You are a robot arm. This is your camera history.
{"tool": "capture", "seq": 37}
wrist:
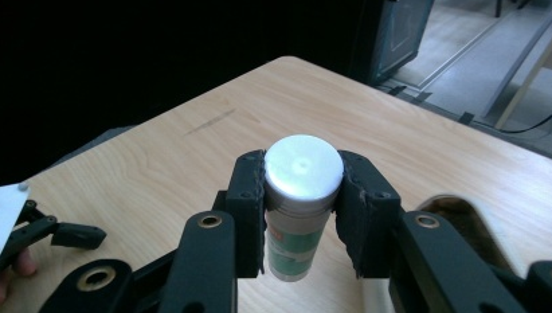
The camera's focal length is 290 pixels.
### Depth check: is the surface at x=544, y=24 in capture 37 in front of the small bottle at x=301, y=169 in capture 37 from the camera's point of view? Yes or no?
no

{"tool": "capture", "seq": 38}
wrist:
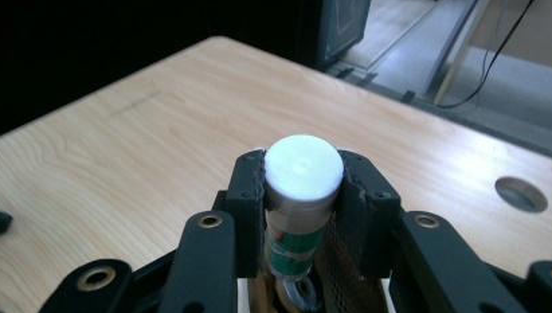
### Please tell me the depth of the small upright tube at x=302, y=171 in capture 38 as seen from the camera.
Roughly 0.090 m from the viewpoint.

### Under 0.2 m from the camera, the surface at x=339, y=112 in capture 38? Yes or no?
no

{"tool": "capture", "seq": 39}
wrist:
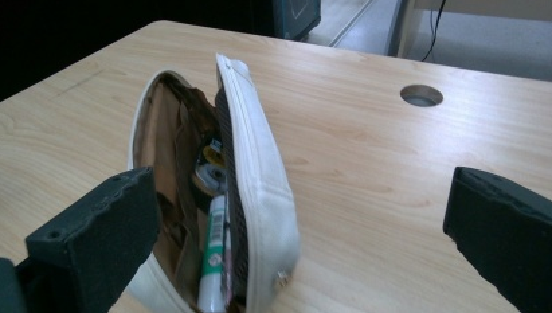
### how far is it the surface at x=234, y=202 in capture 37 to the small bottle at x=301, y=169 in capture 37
I get 0.026 m.

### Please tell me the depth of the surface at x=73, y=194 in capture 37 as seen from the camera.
0.336 m.

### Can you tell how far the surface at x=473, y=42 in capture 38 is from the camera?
The camera is 1.278 m from the surface at x=473, y=42 in capture 38.

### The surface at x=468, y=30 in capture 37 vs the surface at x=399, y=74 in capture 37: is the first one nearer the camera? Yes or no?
no

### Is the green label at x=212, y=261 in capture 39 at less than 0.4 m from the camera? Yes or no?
yes

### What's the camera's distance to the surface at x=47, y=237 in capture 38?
Its depth is about 0.277 m.

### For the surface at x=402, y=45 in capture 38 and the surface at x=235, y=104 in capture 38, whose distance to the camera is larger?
The surface at x=402, y=45 in capture 38 sits farther back.

